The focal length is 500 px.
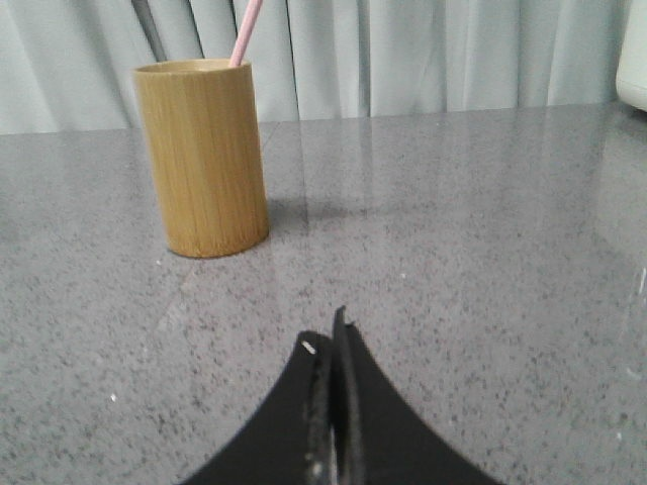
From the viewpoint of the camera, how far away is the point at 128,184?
541mm

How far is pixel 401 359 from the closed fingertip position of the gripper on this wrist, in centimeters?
14.6

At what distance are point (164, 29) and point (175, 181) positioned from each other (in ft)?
1.492

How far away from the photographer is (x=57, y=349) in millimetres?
282

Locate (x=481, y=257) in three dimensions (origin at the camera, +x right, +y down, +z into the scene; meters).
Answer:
(0.110, 0.018, 0.342)

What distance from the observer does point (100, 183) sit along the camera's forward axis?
54.8 cm

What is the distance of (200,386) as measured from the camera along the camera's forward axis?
0.806 ft

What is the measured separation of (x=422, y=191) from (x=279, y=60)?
366 mm

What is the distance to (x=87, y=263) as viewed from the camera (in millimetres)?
376

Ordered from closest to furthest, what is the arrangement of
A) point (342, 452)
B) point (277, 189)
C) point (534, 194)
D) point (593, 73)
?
point (342, 452) → point (534, 194) → point (277, 189) → point (593, 73)

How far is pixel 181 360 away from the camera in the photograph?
10.43 inches

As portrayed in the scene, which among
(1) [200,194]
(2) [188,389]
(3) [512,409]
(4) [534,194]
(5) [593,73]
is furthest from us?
(5) [593,73]

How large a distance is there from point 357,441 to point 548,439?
168 mm

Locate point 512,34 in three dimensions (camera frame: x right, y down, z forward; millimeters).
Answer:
(258, -264, 677)

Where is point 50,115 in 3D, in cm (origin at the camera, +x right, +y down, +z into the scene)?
(-41.9, -17.8, 77.8)

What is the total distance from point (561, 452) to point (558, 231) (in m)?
0.207

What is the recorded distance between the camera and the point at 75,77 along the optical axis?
747mm

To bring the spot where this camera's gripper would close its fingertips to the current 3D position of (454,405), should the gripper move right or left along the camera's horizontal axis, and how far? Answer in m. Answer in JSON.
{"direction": "right", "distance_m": 0.057}

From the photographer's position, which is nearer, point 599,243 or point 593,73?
point 599,243

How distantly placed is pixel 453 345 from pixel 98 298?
0.225 metres

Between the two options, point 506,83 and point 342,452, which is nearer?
point 342,452

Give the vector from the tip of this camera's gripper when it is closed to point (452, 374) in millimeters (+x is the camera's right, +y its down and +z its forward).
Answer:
(61, 37, 124)

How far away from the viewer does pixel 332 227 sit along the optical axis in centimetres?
40.2

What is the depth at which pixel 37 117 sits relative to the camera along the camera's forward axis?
0.783 metres

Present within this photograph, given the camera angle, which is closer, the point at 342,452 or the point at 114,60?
the point at 342,452

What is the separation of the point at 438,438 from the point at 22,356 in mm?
278

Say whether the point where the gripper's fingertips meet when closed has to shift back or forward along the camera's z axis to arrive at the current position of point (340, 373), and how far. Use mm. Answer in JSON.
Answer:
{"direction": "back", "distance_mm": 25}
